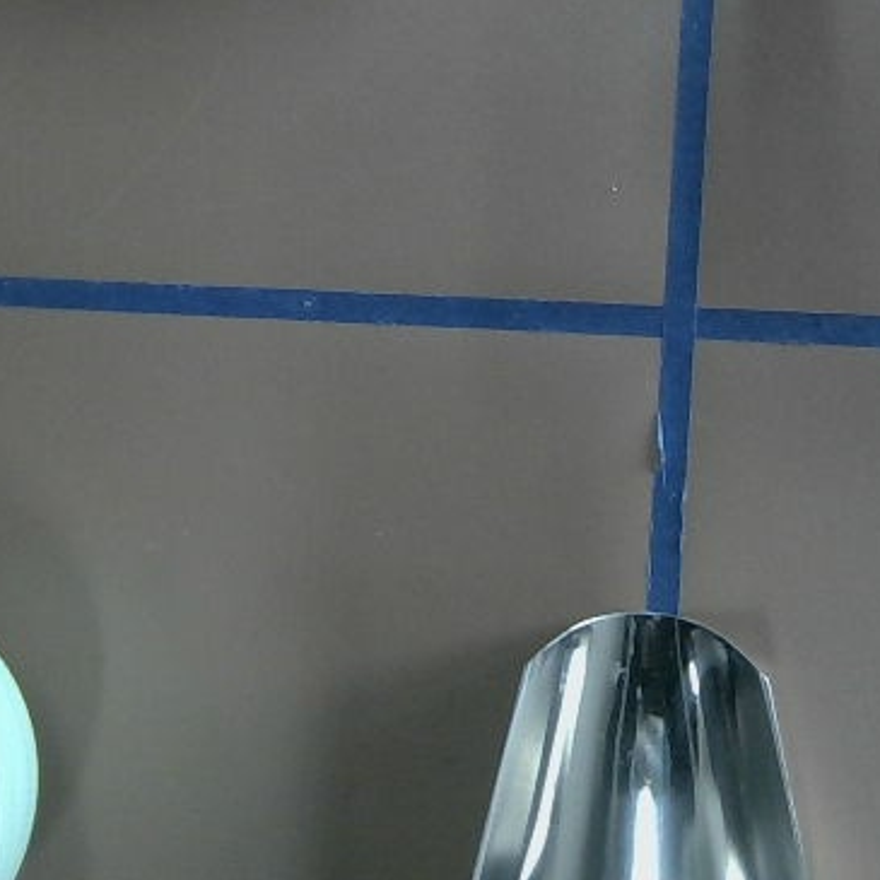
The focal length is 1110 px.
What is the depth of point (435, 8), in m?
0.364
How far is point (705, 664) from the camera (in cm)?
32.9
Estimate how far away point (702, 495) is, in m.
0.344
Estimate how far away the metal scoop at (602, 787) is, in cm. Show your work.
Actual size: about 8.4 cm
Endpoints: (495, 787), (787, 787)
Size in pixels = 787 - 495 = 292 px
Distance = focal length * actual size / size in pixels = 1110 * 8.4 / 292 = 31.9 cm
